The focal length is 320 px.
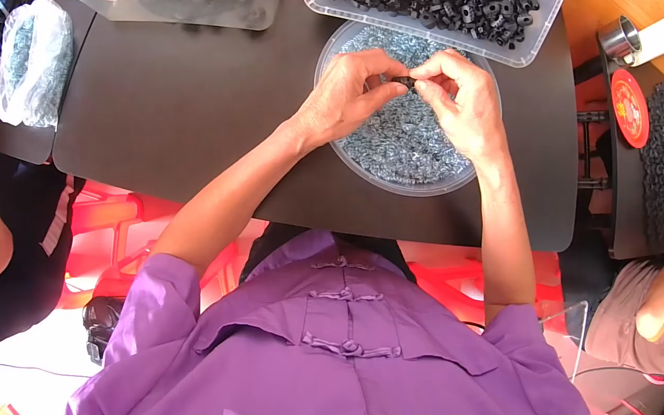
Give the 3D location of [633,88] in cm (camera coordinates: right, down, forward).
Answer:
(69.4, -23.3, 44.9)

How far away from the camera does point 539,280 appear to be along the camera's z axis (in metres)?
0.991

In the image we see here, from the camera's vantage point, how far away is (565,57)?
41.7cm

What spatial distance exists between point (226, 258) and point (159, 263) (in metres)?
0.758

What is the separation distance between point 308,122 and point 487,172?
0.561 feet

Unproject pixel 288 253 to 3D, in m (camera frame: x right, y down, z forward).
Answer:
(-0.072, 0.078, 0.529)

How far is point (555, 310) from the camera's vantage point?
2.455ft

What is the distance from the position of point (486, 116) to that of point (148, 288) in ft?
1.110

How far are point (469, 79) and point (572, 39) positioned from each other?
629mm

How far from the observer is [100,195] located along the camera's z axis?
0.916 meters

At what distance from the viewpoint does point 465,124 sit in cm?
25.7

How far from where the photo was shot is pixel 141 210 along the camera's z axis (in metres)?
1.050

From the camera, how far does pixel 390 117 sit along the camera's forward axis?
357 millimetres

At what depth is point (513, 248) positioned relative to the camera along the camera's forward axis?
0.297 meters

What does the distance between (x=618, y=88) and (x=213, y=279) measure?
1139 millimetres

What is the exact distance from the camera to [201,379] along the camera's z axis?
0.620 ft

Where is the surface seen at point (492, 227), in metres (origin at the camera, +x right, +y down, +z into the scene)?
(0.168, 0.025, 0.309)
